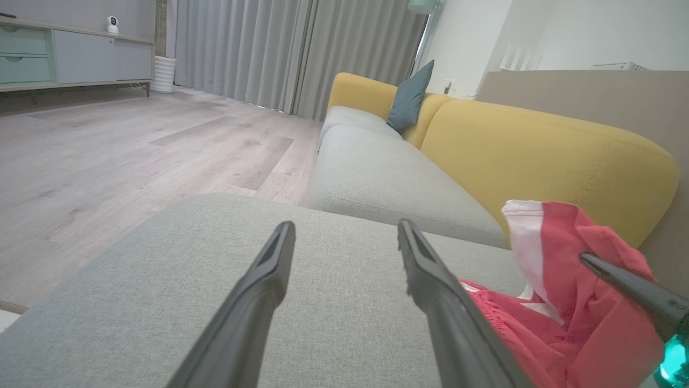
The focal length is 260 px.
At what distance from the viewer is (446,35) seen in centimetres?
253.4

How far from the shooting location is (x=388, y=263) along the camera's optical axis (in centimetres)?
37.6

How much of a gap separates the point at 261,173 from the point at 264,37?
2.660 metres

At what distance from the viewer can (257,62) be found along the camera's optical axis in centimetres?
337.7

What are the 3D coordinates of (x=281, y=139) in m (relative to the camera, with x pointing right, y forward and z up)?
(-0.547, 2.280, 0.571)

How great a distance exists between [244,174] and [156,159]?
17.54 inches

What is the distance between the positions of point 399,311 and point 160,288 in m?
0.253

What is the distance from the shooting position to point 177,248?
0.319m

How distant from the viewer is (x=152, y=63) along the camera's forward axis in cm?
238.5

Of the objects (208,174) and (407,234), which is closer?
(407,234)

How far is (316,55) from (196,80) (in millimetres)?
1634

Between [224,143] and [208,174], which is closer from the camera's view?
[208,174]

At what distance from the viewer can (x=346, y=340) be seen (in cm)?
25.1

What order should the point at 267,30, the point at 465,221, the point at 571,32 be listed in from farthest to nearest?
1. the point at 267,30
2. the point at 571,32
3. the point at 465,221

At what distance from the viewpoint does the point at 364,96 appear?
9.003 feet

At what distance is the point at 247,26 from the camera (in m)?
3.205

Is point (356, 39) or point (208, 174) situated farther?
point (356, 39)

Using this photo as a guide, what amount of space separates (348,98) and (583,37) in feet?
6.312

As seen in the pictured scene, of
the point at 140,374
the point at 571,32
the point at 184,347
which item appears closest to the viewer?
the point at 140,374

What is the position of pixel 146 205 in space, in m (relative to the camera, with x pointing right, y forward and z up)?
(-0.754, 0.983, 0.003)

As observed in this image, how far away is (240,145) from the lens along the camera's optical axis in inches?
73.65

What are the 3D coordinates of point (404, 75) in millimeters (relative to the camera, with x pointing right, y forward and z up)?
(804, 3505, 1749)

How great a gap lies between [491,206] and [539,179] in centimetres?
18.4
